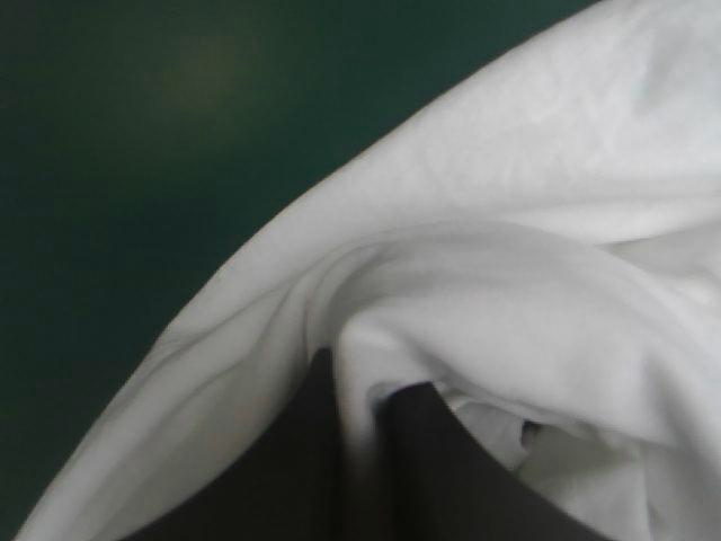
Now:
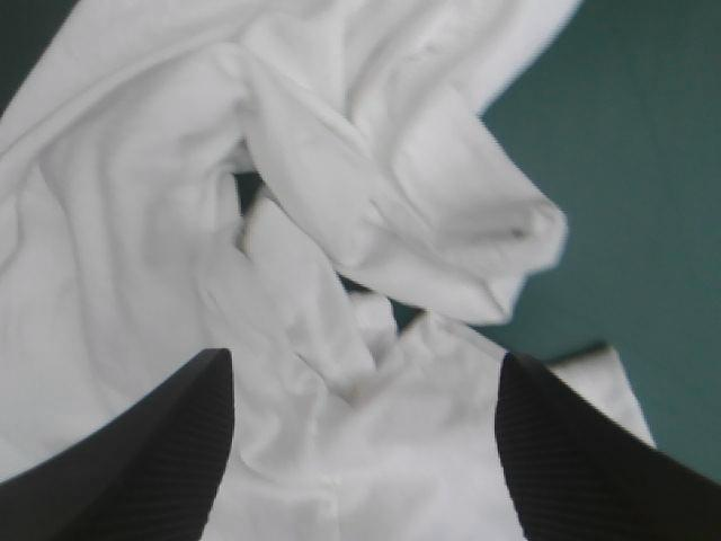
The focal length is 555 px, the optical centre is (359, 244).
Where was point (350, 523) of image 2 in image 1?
out of view
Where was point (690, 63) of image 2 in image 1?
out of view
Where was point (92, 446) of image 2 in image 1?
on the gripper
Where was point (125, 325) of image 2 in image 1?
out of view
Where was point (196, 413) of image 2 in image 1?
on the gripper
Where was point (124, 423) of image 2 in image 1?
on the gripper
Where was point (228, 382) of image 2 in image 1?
on the gripper
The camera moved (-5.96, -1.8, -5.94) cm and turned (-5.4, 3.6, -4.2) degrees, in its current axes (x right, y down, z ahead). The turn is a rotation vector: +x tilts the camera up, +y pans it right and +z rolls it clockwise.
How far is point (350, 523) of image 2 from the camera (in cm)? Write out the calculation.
In image 1: out of view, so can't triangulate
Depth ≈ 22.1 cm
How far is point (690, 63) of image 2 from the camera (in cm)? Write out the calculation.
In image 1: out of view, so can't triangulate
Depth ≈ 20.4 cm
